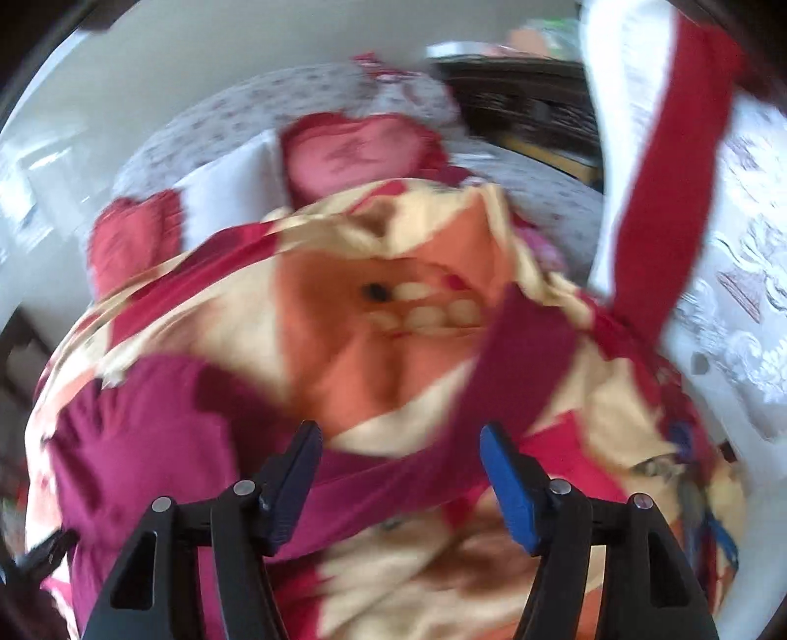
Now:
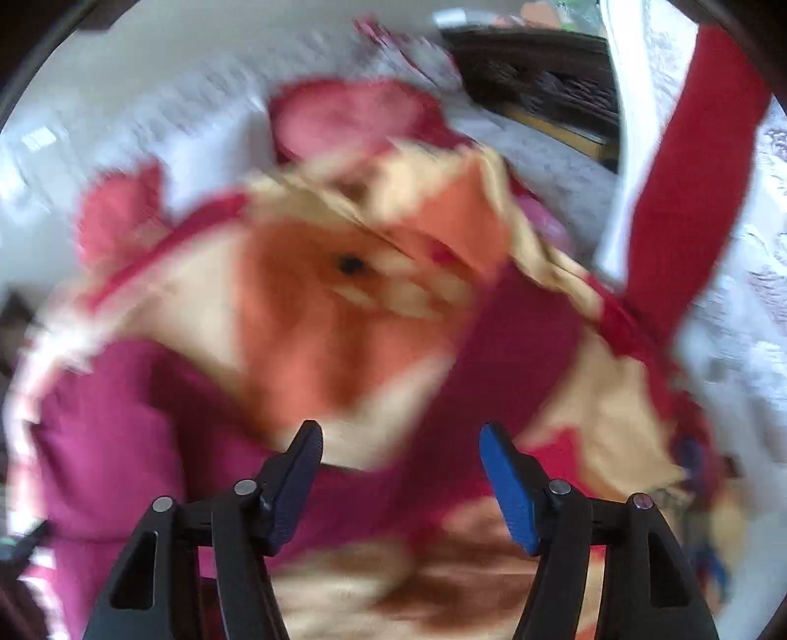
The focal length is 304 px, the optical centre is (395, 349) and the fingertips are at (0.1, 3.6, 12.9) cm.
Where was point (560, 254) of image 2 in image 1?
[557, 277]
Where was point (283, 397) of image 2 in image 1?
[330, 405]
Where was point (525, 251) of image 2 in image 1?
[527, 277]
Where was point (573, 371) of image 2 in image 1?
[572, 372]
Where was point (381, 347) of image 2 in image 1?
[414, 361]
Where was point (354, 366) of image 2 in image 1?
[391, 377]
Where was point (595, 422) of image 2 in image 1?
[593, 409]
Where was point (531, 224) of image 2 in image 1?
[531, 252]
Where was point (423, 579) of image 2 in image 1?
[460, 550]
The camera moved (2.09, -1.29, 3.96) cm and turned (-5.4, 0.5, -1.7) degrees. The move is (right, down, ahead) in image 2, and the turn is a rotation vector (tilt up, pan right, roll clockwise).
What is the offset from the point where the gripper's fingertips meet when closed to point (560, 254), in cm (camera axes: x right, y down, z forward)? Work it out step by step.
Match in image 1: (557, 277)
Lens distortion: too large to triangulate
Depth by eye ≈ 26.2 cm
Right of the camera ≈ 16.6 cm
Down from the camera ≈ -9.5 cm
Offset = (right, down, depth) - fingertips = (16.6, -9.5, 26.2) - (0.1, 3.6, 12.9) = (16.5, -13.1, 13.3) cm
Is that point where the fingertips would close? no
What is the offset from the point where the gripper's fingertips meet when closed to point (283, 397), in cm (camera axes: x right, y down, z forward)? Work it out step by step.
Match in image 1: (330, 405)
Lens distortion: too large to triangulate
Depth by eye ≈ 18.3 cm
Right of the camera ≈ -7.2 cm
Down from the camera ≈ 3.1 cm
Offset = (right, down, depth) - fingertips = (-7.2, 3.1, 18.3) - (0.1, 3.6, 12.9) = (-7.3, -0.5, 5.4) cm
Is that point where the fingertips would close? no
